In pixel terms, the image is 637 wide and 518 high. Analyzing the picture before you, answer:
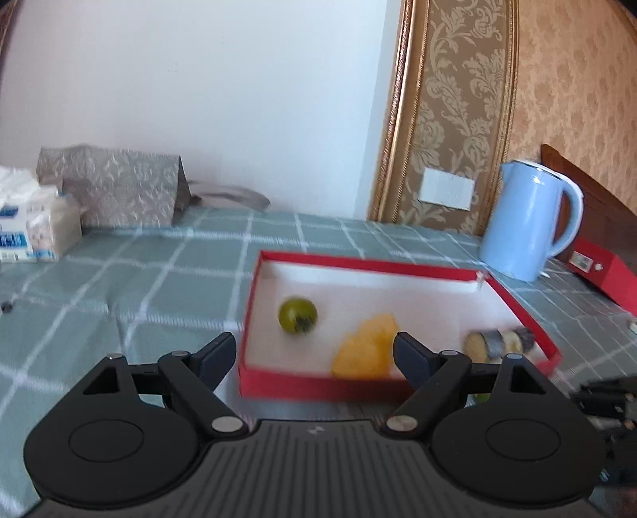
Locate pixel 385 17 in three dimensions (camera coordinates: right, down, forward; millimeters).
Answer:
(189, -665, 577)

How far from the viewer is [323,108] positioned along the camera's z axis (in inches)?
26.74

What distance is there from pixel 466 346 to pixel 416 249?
0.999 feet

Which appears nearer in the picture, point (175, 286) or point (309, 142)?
point (175, 286)

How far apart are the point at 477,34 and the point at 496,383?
3.014ft

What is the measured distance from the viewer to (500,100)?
63.9 cm

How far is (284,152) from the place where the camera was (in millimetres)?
712

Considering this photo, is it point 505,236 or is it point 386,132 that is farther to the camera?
point 386,132

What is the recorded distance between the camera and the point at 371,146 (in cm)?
69.9

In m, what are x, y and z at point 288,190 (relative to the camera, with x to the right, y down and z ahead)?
(-0.071, -0.194, 0.755)

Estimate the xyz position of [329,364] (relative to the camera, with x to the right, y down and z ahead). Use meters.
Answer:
(0.012, 0.081, 0.235)

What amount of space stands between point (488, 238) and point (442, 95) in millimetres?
384

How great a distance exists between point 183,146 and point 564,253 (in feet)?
3.820

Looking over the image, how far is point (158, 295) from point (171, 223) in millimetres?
184

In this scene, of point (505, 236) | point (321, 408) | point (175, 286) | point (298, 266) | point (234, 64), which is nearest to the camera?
point (321, 408)

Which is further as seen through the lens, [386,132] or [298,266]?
[386,132]

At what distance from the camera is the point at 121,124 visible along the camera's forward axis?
0.593 meters

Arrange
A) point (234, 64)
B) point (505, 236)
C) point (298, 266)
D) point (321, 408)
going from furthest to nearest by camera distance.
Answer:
point (234, 64) > point (505, 236) > point (298, 266) > point (321, 408)

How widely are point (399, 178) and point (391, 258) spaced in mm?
303

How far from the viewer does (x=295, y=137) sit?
700mm

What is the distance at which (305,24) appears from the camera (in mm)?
570

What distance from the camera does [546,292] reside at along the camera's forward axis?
0.458m

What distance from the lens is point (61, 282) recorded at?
0.255m
